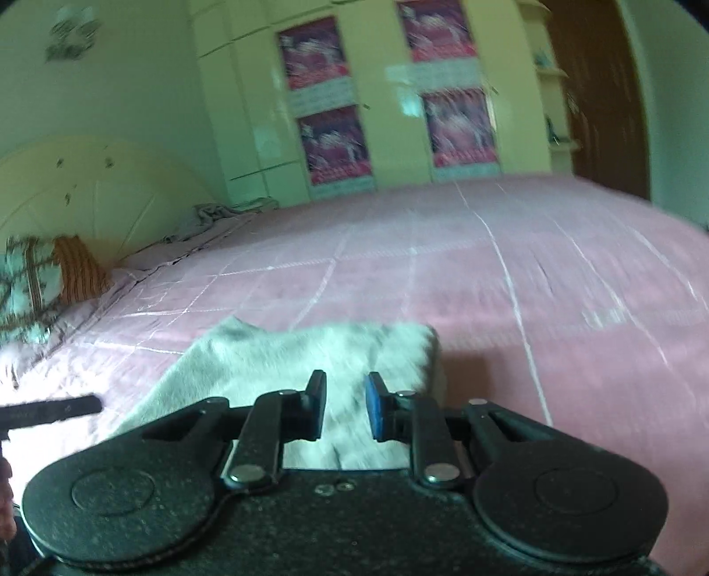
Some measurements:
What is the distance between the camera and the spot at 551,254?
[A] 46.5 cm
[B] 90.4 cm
A
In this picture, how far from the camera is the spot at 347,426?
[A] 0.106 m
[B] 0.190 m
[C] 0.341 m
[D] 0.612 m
B
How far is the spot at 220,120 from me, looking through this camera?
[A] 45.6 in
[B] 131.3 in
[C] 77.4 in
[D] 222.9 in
C
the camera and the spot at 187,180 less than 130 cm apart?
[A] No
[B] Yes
A
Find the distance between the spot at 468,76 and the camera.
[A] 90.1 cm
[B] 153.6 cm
B
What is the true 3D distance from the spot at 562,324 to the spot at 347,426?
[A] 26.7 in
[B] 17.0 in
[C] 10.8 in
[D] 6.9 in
C
